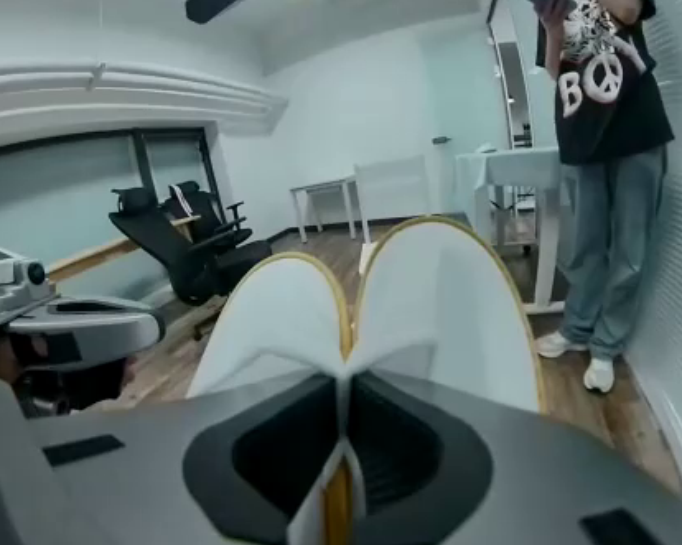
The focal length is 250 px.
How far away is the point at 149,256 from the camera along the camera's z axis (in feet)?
7.189

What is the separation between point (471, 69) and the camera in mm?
1953

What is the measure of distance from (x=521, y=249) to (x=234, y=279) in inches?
81.05

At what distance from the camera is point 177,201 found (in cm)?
217.2

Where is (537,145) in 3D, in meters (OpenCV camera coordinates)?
(1.431, -0.891, 1.372)

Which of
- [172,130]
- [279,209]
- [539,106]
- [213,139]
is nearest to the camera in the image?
[539,106]

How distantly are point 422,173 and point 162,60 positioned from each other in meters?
2.794

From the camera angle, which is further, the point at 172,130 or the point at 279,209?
the point at 279,209

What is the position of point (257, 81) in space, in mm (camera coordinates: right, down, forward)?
(-1193, -2645, 2816)

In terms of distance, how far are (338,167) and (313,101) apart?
954 millimetres

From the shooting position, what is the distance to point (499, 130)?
2.119 meters

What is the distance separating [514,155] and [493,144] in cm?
210.2

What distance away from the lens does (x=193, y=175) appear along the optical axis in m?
2.590

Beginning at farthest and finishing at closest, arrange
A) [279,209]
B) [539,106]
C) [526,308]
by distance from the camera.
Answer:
[279,209] → [539,106] → [526,308]

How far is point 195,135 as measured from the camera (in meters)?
2.482

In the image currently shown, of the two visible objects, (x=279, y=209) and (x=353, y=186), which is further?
(x=279, y=209)

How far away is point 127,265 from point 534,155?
10.022ft

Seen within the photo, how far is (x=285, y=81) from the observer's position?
9.254 ft

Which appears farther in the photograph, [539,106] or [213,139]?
[213,139]

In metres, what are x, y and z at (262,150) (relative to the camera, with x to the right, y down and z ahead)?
(-1.124, -1.712, 3.199)

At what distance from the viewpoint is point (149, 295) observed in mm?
2199

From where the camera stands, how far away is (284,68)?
9.026 feet

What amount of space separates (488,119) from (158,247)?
3.106m
